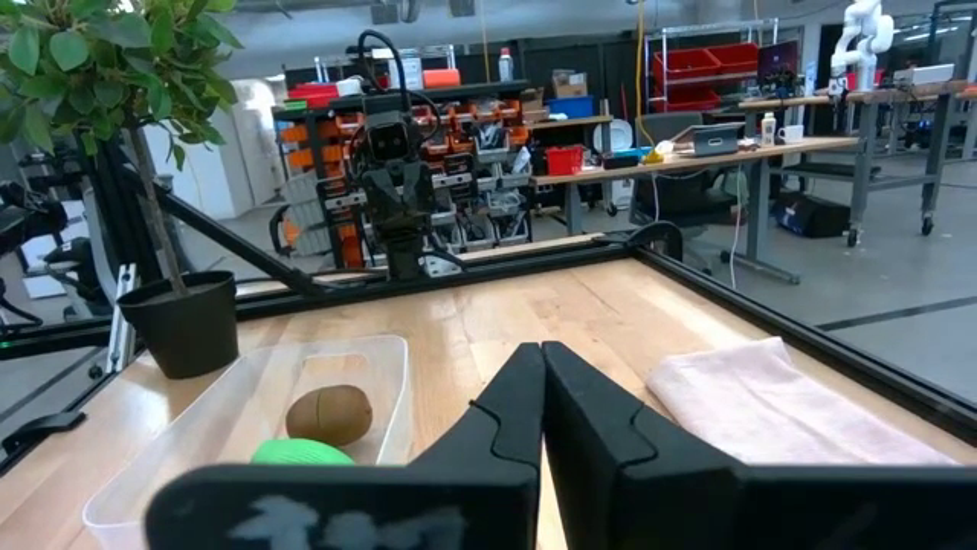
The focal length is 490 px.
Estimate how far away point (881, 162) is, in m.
3.724
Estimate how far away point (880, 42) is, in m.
2.754
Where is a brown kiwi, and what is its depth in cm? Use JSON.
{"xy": [330, 414], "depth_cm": 37.2}
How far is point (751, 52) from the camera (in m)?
4.441
